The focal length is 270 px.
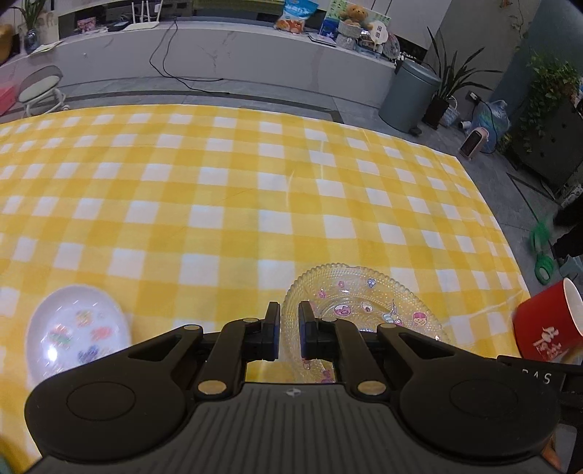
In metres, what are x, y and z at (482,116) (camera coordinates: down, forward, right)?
(-0.966, 1.524, 1.450)

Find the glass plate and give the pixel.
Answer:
(364, 310)

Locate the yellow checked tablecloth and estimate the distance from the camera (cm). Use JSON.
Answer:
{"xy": [237, 190], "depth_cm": 26.2}

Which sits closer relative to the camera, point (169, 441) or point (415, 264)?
point (169, 441)

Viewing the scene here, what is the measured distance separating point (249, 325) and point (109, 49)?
167.0 centimetres

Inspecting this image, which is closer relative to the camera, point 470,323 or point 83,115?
point 470,323

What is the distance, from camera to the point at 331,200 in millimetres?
284

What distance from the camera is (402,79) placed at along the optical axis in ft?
3.845

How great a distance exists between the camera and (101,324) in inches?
6.08

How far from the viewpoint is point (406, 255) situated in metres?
0.266

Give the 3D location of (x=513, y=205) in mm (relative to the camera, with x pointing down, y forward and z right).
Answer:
(-247, 1319, 1431)

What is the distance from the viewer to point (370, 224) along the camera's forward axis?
279mm

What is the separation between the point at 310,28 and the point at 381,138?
1.380 m

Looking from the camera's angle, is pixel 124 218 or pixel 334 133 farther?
pixel 334 133

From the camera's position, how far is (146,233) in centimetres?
21.0

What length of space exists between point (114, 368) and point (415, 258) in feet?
0.905

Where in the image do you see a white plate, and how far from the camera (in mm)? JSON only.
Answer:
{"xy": [78, 330], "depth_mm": 145}

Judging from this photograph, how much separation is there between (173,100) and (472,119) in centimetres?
213.6

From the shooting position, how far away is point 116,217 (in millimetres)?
210

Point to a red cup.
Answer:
[547,324]

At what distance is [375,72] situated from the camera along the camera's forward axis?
1260 mm
